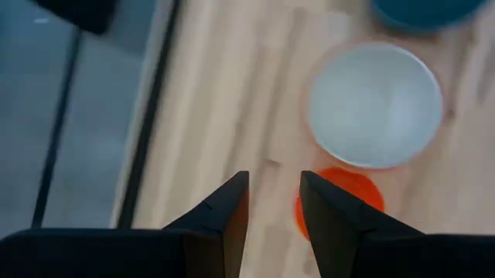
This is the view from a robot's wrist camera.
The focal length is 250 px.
What's the approach-axis offset to the red bowl at 358,186 from the fingertips? Roughly is fine. Reply in plain English. Answer: About 22cm, forward only.
What left-right shift would put the TCP in line with the red bowl at 358,186? Roughly is fine. Reply in plain English. Answer: Roughly 14cm to the right for the red bowl at 358,186.
